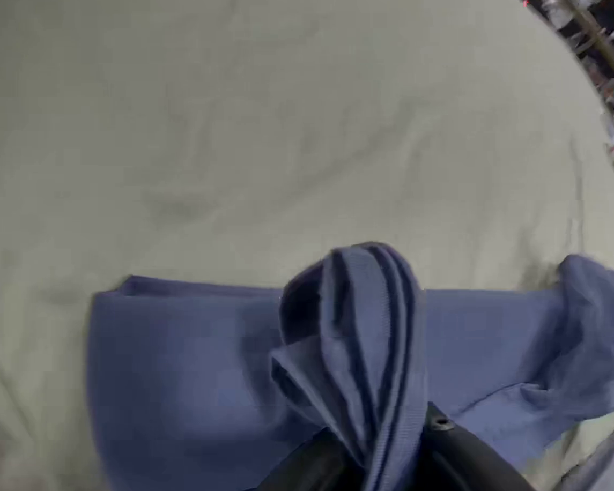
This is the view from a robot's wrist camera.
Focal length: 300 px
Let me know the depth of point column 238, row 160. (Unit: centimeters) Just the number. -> 15.8
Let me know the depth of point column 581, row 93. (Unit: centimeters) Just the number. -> 47.9
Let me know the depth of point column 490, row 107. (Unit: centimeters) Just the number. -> 25.7
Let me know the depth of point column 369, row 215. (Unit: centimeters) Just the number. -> 17.1
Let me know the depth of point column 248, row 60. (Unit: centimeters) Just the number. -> 18.0
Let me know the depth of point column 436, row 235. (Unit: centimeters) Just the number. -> 18.2
